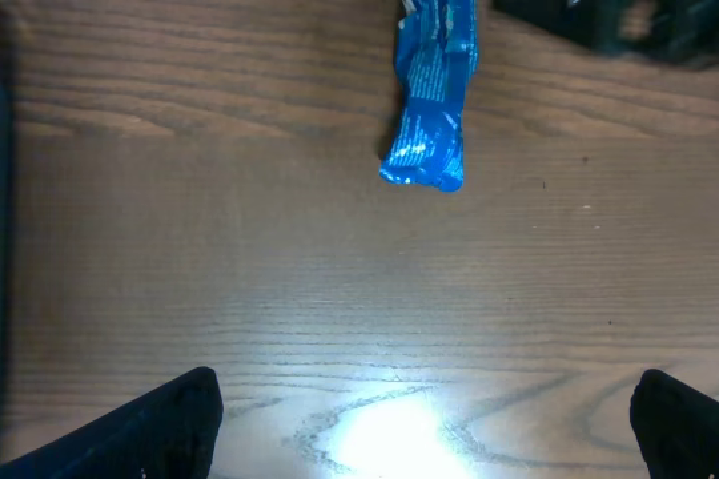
Operator: How much further along its pointing direction must the tool tip go to reach the level of the blue packet? A rough figure will do. Say it as you would aloud.
Robot: nine inches
Operator: The gripper should point straight at the blue packet. How far must it move in each in-plane direction? A rough figure will do. Say it as you would aloud.
Robot: right: zero inches, up: two inches
